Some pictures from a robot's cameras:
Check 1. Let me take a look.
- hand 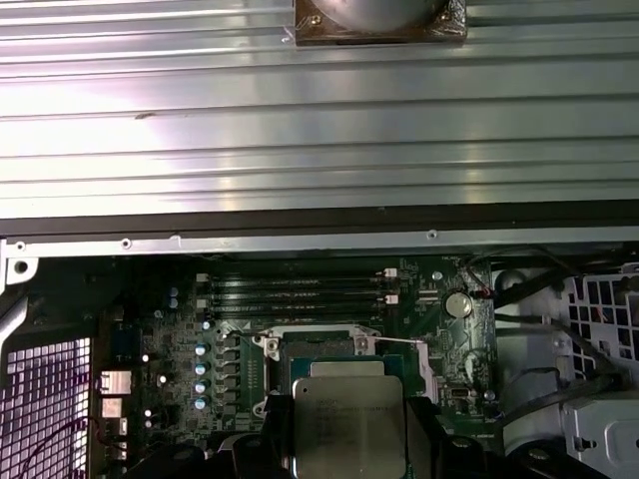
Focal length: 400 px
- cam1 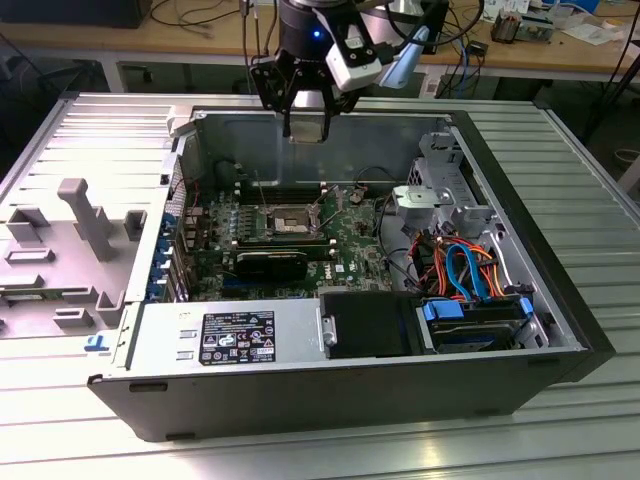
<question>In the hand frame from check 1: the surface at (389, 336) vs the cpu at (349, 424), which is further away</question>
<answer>the surface at (389, 336)</answer>
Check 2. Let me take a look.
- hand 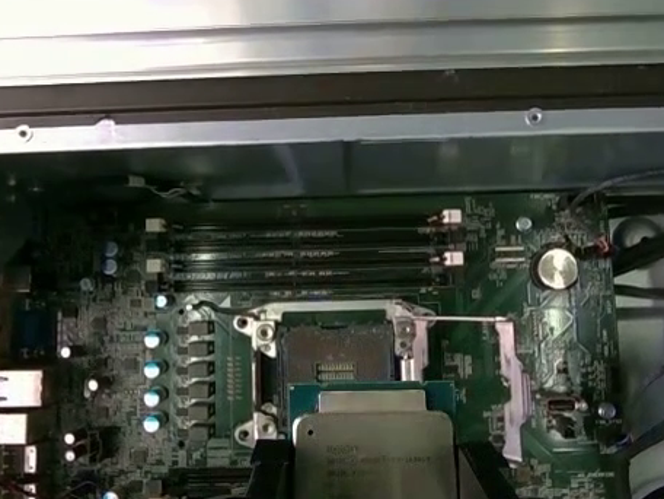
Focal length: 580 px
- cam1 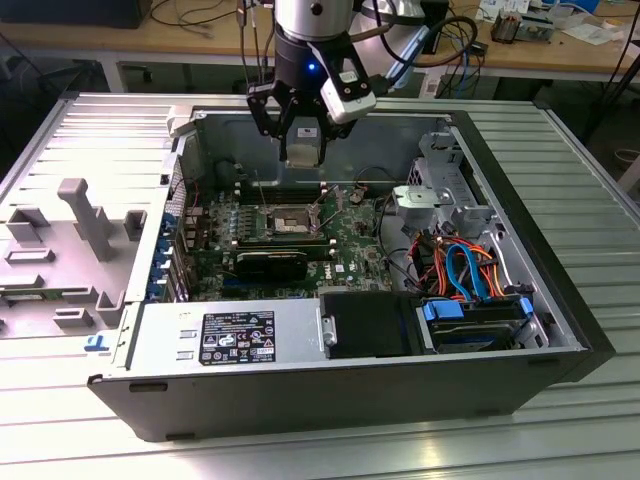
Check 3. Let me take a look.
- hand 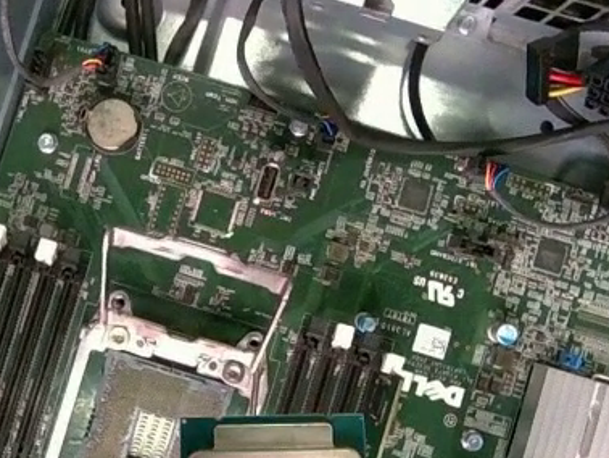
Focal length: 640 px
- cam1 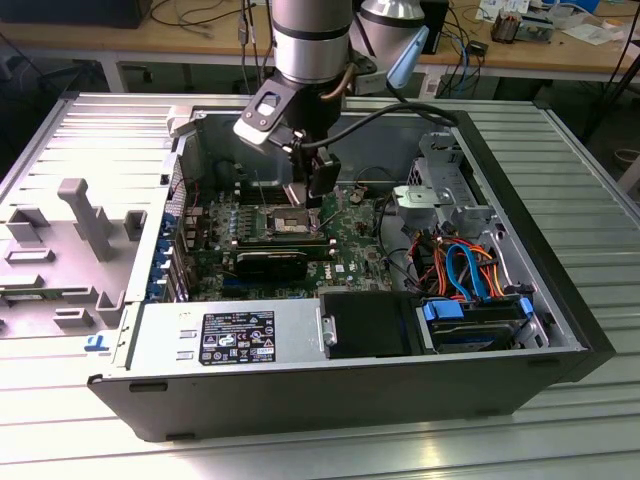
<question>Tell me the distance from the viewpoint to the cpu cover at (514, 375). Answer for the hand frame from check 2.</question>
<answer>9.5 in</answer>
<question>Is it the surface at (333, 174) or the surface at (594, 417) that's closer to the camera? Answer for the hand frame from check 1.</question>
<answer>the surface at (594, 417)</answer>
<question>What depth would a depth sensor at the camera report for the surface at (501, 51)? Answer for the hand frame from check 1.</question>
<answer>14.4 in</answer>
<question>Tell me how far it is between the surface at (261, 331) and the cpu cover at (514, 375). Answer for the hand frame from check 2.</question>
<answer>4.9 in</answer>
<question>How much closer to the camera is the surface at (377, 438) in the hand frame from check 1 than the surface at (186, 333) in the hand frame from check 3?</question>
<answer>3.9 in</answer>
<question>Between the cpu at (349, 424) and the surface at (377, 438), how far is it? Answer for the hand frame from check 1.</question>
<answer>0.5 in</answer>
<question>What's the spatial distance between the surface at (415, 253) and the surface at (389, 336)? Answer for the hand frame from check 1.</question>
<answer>2.7 in</answer>
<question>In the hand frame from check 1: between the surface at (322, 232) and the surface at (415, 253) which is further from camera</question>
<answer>the surface at (415, 253)</answer>
